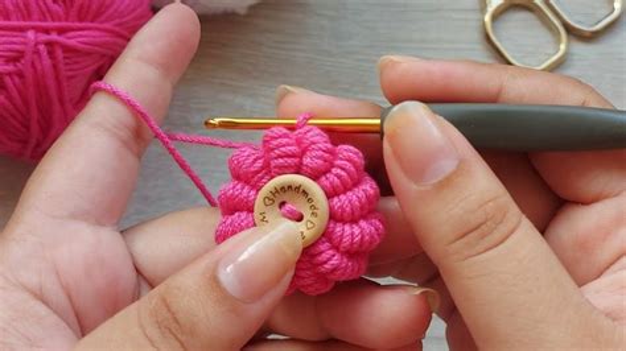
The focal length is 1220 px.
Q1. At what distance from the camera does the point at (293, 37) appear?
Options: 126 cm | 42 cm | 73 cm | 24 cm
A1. 42 cm

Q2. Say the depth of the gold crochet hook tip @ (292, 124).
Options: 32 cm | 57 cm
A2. 32 cm

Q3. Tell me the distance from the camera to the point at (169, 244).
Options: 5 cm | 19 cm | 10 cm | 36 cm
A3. 36 cm

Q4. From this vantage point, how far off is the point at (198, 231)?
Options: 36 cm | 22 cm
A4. 36 cm

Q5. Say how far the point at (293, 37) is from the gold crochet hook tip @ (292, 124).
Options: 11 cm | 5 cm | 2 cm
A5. 11 cm

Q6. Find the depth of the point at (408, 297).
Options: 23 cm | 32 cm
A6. 32 cm

